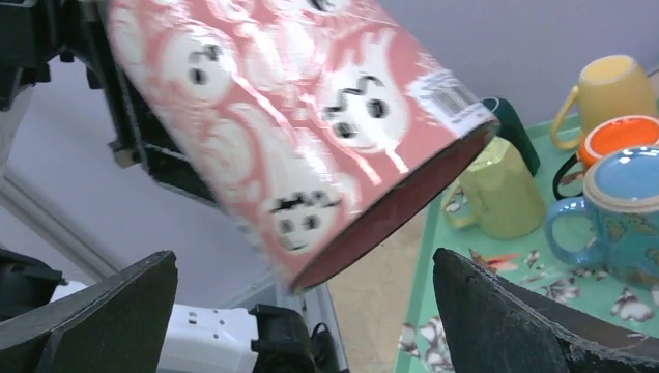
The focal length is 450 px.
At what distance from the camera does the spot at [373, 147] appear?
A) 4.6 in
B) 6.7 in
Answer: A) 4.6 in
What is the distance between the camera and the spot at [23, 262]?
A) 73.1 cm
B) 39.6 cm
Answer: B) 39.6 cm
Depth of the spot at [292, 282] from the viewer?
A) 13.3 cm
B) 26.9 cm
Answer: A) 13.3 cm
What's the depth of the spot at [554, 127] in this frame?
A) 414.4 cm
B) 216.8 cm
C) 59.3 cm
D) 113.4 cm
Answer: C) 59.3 cm
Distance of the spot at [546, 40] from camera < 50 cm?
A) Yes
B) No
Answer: B) No
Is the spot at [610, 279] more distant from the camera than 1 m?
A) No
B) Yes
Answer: A) No
